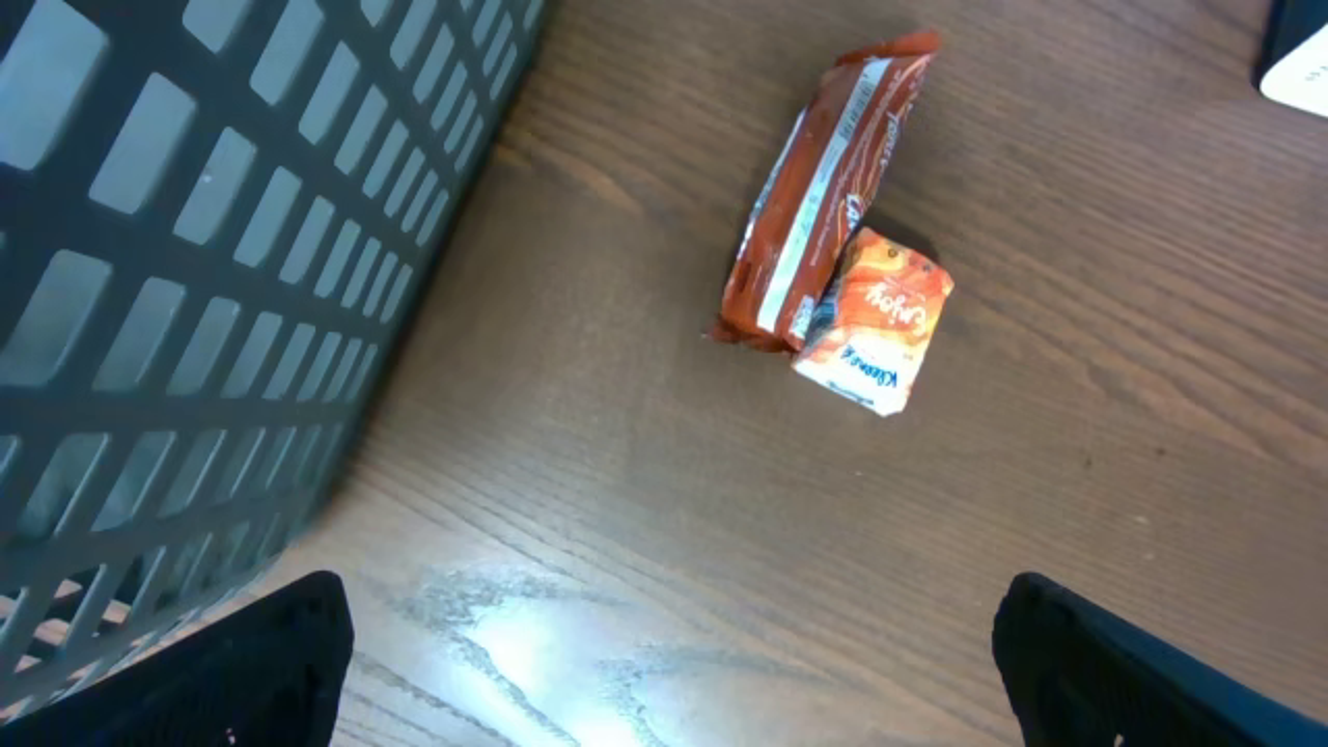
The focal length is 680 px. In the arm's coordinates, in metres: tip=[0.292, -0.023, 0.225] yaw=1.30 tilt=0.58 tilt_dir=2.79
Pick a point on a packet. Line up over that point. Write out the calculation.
Packet: pixel (822, 183)
Going straight down, the gripper lands at: (642, 501)
Offset right in the image ≈ 0.082 m
Offset up in the image ≈ 0.147 m
Image right, in the arm's axes = (cos(yaw), sin(yaw)) = (cos(1.30), sin(1.30)) = (0.267, 0.964)
Image up, in the arm's axes = (-sin(yaw), cos(yaw)) = (-0.964, 0.267)
Move = offset right × image right + offset up × image up = 0.082 × (0.267, 0.964) + 0.147 × (-0.964, 0.267) = (-0.120, 0.118) m
Goal = tip + move = (0.292, -0.023) + (-0.120, 0.118) = (0.172, 0.095) m
Distance to move = √((-0.120)² + 0.118²) = 0.168 m
Lined up before moving (within 0.02 m)? 0.168 ≥ 0.02, so no
